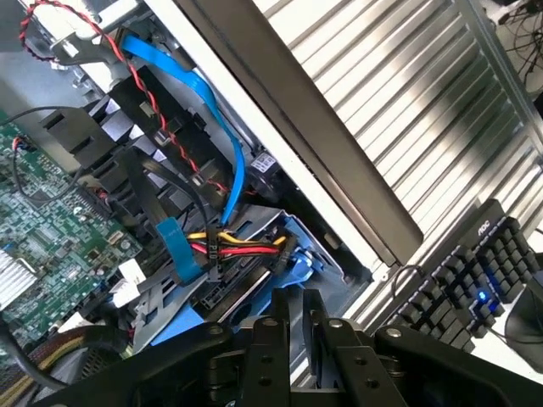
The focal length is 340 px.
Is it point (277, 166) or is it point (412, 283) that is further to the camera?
point (412, 283)

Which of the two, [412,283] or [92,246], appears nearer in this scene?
[92,246]

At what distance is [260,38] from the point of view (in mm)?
167

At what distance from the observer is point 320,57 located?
0.372 metres

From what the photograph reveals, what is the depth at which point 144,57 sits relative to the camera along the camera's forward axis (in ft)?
0.551

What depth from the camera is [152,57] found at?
0.548 ft

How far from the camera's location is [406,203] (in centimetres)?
41.7

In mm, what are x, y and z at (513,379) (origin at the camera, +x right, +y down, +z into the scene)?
(58, 41, 79)

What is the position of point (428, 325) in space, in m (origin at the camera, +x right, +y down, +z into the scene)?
(0.187, 0.140, 0.393)

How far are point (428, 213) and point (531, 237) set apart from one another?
0.276m

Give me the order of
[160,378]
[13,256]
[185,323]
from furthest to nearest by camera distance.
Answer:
[13,256] > [185,323] > [160,378]

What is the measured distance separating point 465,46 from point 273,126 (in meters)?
0.400

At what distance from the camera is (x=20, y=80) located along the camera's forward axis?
0.887ft

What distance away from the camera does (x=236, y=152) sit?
20.7 cm

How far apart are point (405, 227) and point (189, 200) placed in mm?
141

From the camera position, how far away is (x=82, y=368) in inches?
9.54

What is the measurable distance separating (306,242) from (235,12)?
0.409 feet

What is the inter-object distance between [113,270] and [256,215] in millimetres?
154

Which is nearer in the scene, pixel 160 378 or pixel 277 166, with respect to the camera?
pixel 160 378

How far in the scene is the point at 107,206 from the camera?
28.1 centimetres

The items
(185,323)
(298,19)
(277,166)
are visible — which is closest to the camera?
(185,323)

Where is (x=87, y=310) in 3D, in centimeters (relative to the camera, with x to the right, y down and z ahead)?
(-13.3, 7.5, 24.0)

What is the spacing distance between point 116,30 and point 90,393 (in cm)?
17.3
